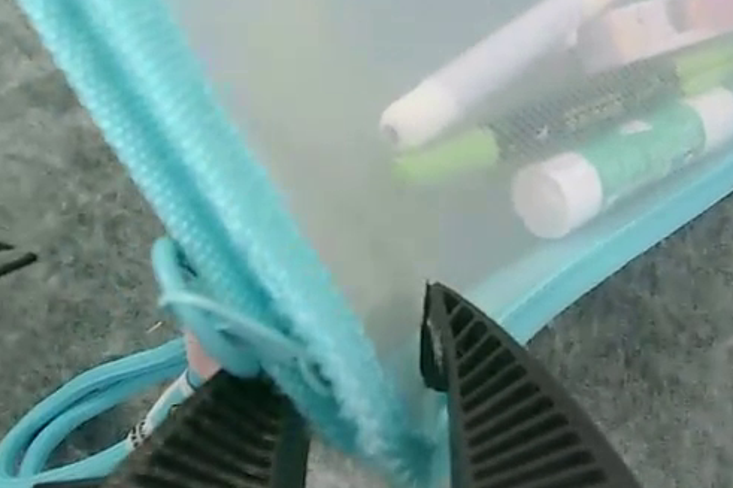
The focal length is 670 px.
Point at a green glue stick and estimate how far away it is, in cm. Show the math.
Location: (559, 191)
Edges: (615, 129), (641, 186)
Span in pixels = √((641 - 615)² + (186 - 129)²) = 63 px
Actual span ≈ 1.9 cm
Distance = focal length × actual span / span in pixels = 670 × 1.9 / 63 = 20.2 cm
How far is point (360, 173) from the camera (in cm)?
16.5
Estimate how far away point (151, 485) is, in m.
0.08
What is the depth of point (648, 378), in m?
0.21
